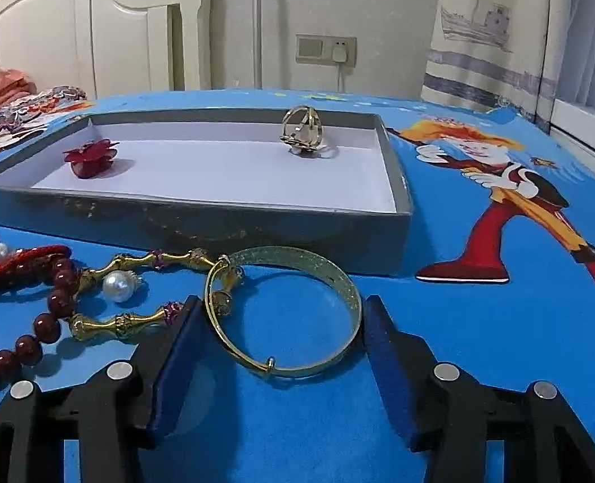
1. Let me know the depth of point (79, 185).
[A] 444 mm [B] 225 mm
B
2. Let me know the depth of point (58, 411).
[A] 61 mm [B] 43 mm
A
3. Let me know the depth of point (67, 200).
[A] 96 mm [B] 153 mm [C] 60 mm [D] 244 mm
B
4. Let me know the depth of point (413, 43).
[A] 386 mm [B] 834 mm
B
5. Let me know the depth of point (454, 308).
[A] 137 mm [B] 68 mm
A
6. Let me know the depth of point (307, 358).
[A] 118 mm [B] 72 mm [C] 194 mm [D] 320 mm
A
